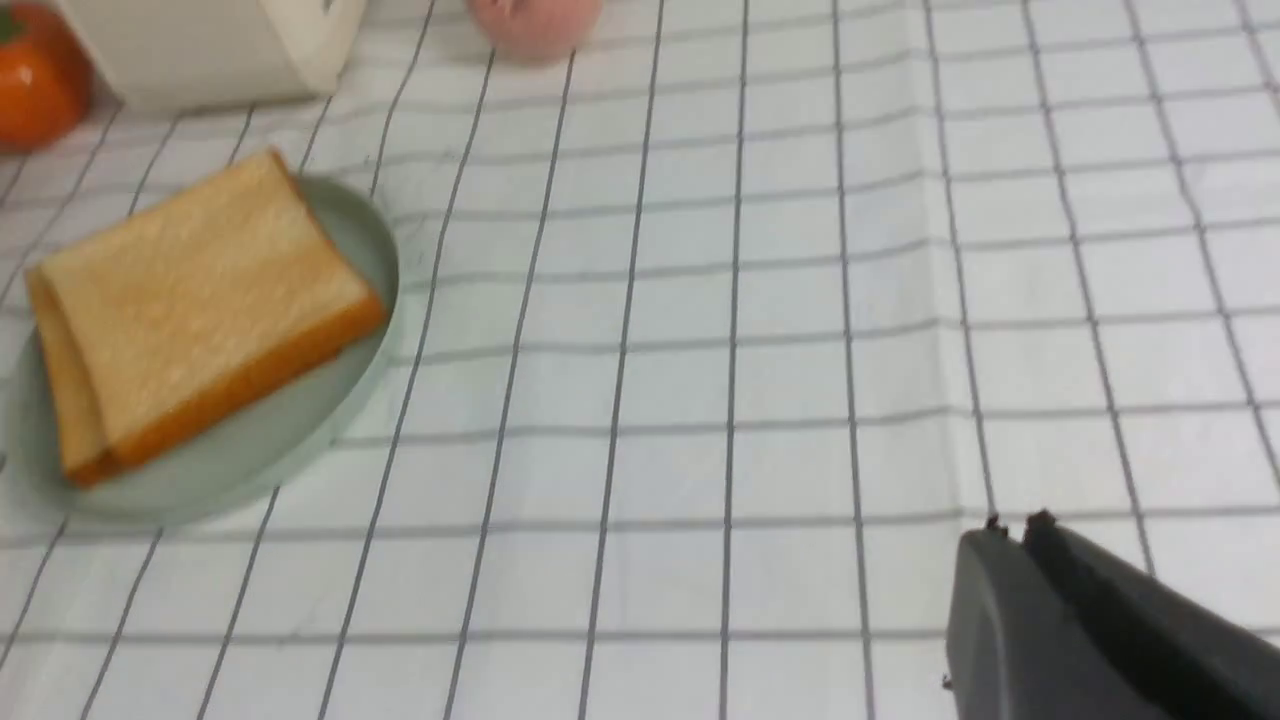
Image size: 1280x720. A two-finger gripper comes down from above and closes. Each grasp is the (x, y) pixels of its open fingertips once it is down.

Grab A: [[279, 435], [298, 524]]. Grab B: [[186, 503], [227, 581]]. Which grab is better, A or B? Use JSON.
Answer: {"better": "A", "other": "slips"}

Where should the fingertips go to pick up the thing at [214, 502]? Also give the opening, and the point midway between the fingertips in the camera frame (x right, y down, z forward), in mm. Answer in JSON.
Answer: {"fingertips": [[307, 429], [340, 467]], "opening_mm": 28, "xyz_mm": [-140, 30, 379]}

